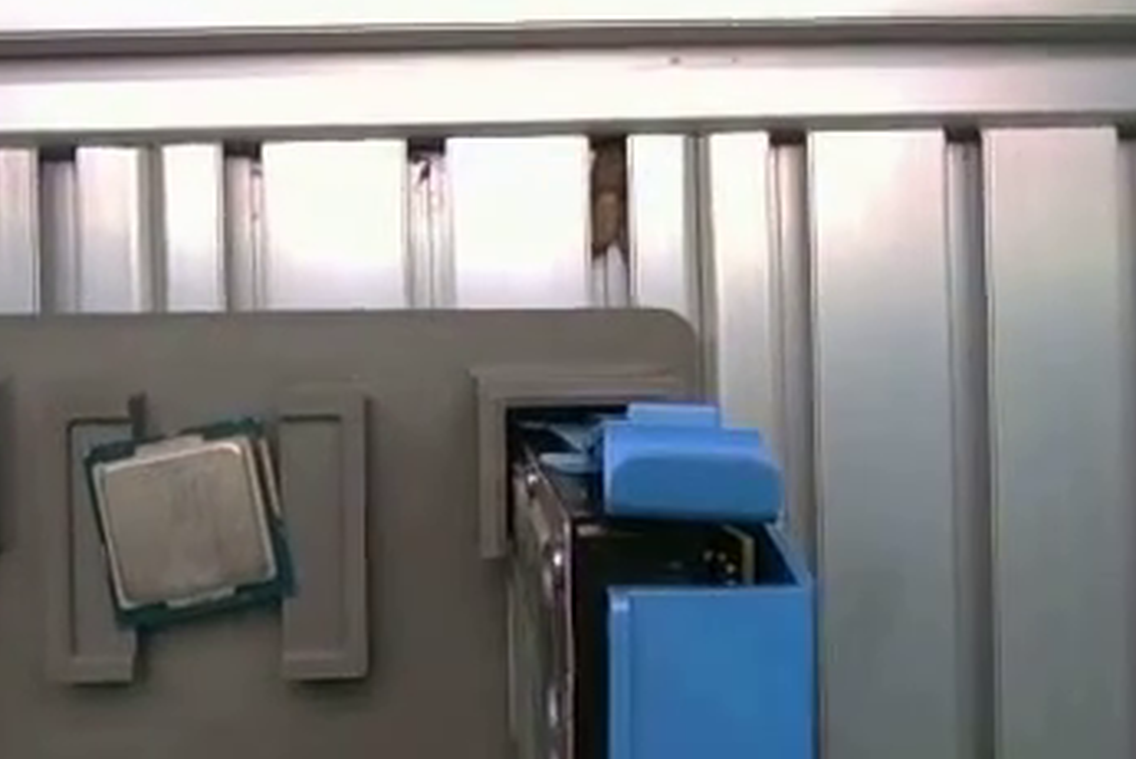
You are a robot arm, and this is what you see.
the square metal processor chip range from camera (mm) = 261
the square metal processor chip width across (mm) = 36
